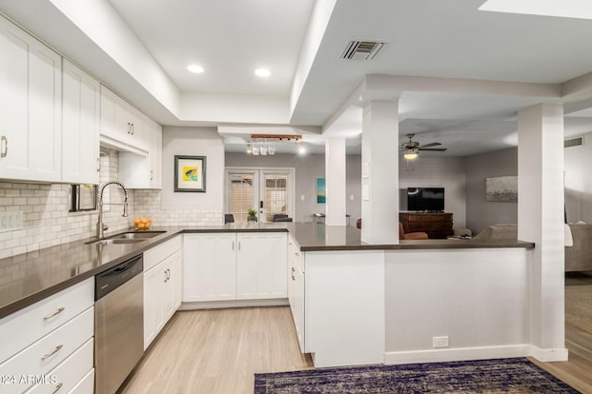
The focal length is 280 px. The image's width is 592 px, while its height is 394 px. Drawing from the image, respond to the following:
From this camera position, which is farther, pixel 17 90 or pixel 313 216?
pixel 313 216

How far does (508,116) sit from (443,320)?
6.61 ft

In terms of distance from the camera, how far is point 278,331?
282cm

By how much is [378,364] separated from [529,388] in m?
1.01

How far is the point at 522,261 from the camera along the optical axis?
2.42m

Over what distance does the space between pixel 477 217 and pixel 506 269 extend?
236 inches

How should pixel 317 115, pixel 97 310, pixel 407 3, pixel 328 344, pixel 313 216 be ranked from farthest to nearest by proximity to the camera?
pixel 313 216, pixel 317 115, pixel 328 344, pixel 97 310, pixel 407 3

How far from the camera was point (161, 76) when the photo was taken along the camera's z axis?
282 centimetres

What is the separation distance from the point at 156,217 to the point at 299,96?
2470mm

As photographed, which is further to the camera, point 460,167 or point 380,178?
point 460,167

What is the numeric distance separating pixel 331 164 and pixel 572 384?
299 cm

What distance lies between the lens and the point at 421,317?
7.61ft

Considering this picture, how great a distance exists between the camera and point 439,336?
2.34 metres

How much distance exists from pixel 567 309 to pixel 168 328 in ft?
14.7

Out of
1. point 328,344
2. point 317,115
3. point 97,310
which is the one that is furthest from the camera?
point 317,115

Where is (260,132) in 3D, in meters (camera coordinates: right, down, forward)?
(-0.46, -0.85, 3.73)

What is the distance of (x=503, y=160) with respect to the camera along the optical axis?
6.63 meters

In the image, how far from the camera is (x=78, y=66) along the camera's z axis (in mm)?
2001

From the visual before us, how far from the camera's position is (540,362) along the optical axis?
2.34 metres

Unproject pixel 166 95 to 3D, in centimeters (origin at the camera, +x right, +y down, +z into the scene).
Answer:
(-135, -106, 295)

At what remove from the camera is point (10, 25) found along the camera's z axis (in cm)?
145

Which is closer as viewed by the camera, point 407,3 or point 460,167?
point 407,3

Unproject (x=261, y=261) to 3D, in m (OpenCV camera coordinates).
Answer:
(-0.41, 0.77, 3.40)
